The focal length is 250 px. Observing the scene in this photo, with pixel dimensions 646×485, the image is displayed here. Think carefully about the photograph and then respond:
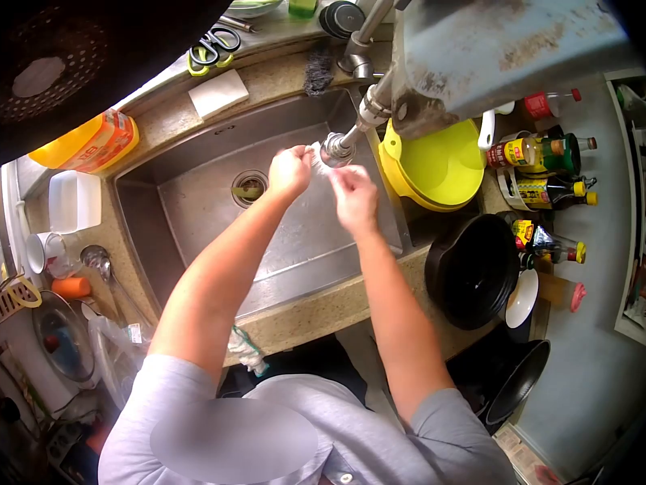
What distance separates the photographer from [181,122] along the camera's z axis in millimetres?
385

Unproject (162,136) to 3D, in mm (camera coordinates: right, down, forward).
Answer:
(-315, -212, 384)

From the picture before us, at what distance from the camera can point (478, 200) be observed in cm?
55.2

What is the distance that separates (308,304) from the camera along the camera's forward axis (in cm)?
48.5

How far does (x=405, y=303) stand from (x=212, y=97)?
0.484 m

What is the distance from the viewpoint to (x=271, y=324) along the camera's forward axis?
18.80 inches

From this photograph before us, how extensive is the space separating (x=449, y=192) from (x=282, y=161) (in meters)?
0.372

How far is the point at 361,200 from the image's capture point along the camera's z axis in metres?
0.382

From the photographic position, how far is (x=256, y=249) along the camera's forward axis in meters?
0.348

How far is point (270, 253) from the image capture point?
69.8cm

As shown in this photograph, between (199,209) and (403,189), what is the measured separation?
0.525m

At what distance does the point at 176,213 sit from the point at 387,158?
56.7cm

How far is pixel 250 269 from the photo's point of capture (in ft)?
1.115

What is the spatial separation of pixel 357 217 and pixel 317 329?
0.254 meters

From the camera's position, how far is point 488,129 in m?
0.364

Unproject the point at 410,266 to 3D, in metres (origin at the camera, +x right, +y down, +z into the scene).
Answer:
(0.193, 0.053, 0.519)

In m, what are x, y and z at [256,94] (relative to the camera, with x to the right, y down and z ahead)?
(-0.124, -0.288, 0.410)

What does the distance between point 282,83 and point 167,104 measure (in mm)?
242
